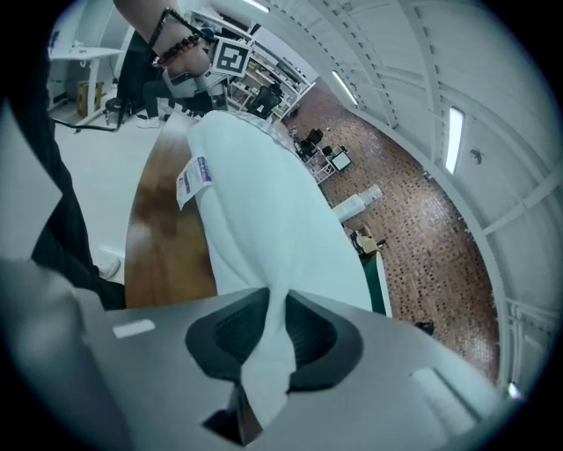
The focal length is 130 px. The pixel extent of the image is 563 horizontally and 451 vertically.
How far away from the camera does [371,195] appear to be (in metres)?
2.570

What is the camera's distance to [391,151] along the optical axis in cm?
264.8

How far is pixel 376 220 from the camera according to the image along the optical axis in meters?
2.688

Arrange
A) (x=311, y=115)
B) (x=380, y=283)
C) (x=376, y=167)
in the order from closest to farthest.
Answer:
(x=380, y=283), (x=376, y=167), (x=311, y=115)

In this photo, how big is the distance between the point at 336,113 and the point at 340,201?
12.883ft

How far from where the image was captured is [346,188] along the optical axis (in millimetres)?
3435

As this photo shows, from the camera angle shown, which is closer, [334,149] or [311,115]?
[334,149]

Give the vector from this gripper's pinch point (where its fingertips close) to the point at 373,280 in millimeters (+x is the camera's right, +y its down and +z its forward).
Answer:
(1641, 932, 1803)

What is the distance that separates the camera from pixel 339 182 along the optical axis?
3.635 metres

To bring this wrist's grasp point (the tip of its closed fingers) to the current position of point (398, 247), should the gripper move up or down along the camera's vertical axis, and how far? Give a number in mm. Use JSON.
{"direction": "down", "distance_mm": 447}

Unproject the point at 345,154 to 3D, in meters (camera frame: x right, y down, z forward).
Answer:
(1.864, -1.921, 3.258)

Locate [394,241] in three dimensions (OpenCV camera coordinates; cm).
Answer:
(248.0, 39.4, 230.9)

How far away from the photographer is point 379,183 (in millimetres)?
2784

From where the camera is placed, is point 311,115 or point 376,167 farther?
point 311,115

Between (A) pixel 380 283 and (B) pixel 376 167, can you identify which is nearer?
(A) pixel 380 283

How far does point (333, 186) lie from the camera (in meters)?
3.746

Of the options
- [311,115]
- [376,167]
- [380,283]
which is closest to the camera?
[380,283]

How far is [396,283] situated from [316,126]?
607.6cm

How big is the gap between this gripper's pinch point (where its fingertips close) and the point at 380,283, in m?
2.620

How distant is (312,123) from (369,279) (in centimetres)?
620.7

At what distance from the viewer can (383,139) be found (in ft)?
9.255

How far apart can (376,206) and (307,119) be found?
5363 mm

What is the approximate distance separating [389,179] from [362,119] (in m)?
2.539

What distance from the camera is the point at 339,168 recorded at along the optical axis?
11.372 feet

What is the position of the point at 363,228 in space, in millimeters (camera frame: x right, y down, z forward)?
(1796, 110, 2531)

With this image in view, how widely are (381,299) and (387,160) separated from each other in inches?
128.43
